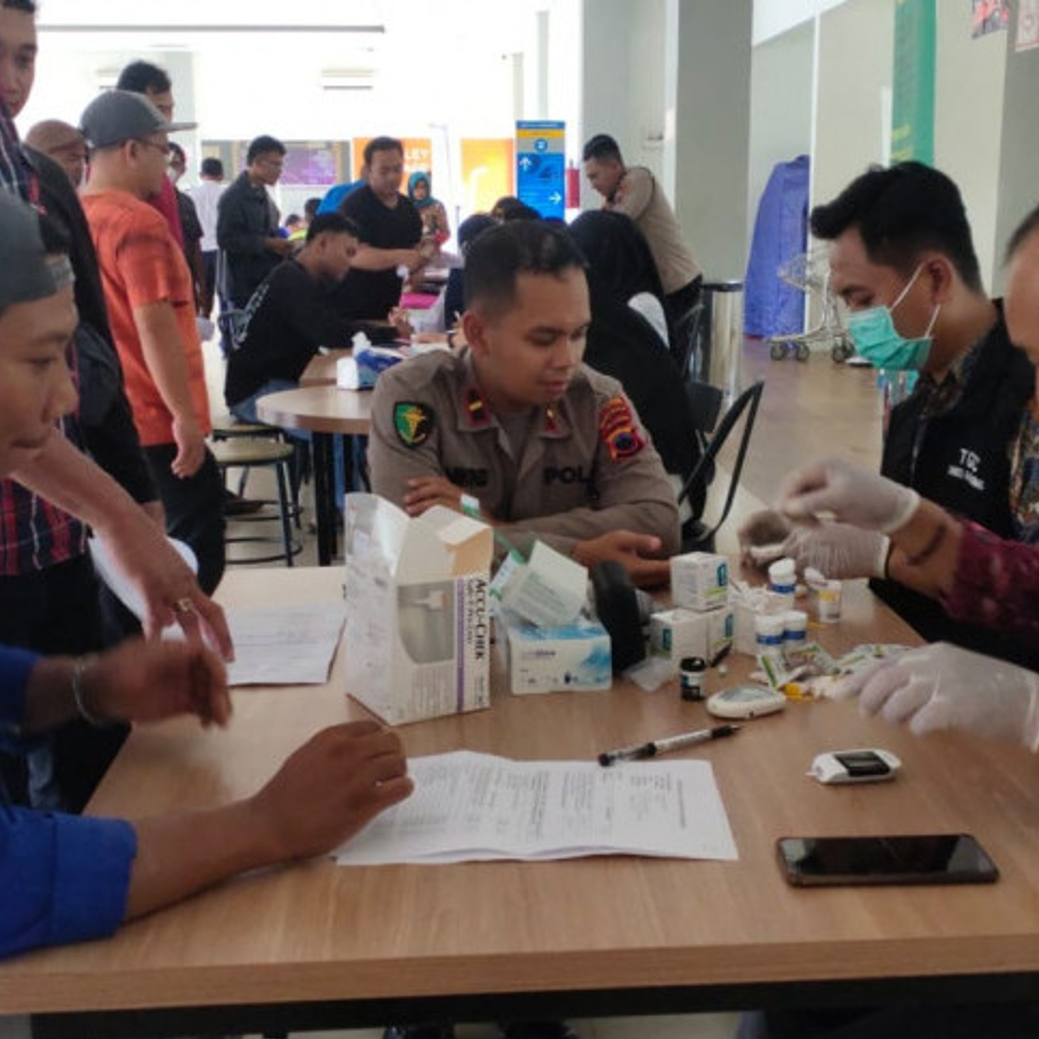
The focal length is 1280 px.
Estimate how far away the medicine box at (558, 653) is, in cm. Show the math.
Edge pixels: (505, 656), (611, 656)
True size ≈ 12.6 cm
Size in pixels = 611 − 505 = 106 px
Depth = focal length × true size ÷ size in pixels = 1280 × 12.6 ÷ 106 = 152.2 cm
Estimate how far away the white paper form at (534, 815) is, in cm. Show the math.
Edge pixels: (334, 853), (738, 847)
True size ≈ 37.6 cm
Size in pixels = √((738 − 334)² + (853 − 847)²) = 404 px
Depth = focal length × true size ÷ size in pixels = 1280 × 37.6 ÷ 404 = 119.1 cm
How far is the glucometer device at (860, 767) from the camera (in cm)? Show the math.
Edge pixels: (809, 770), (900, 764)
True size ≈ 9.1 cm
Size in pixels = √((900 − 809)² + (770 − 764)²) = 91 px
Depth = focal length × true size ÷ size in pixels = 1280 × 9.1 ÷ 91 = 128.0 cm
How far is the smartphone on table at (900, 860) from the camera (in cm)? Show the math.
Edge pixels: (778, 863), (991, 859)
True size ≈ 18.1 cm
Size in pixels = √((991 − 778)² + (863 − 859)²) = 213 px
Depth = focal length × true size ÷ size in pixels = 1280 × 18.1 ÷ 213 = 108.8 cm
